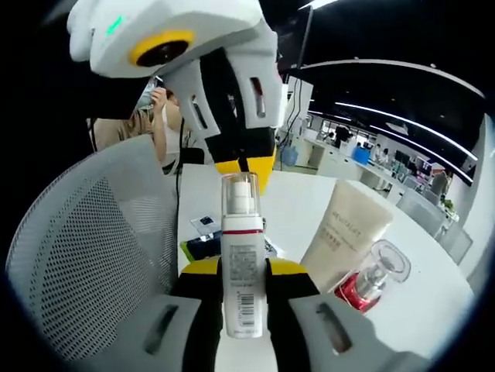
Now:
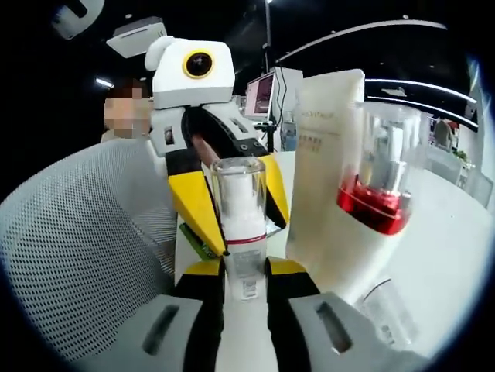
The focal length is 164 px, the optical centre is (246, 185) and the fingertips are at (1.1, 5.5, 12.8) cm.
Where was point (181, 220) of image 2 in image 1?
[182, 234]
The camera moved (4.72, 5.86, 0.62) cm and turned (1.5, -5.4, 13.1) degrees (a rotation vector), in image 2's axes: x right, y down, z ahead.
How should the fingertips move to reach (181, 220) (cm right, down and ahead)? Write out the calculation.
Same point in image 1: (182, 234)
Lens distortion: too large to triangulate
Depth ≈ 26.3 cm
Right of the camera ≈ -11.2 cm
Down from the camera ≈ 6.0 cm
From the fingertips = (right, down, depth) - fingertips = (-11.2, 6.0, 26.3) - (1.1, 5.5, 12.8) = (-12.3, 0.5, 13.5) cm
Would the fingertips close on that exact spot? no
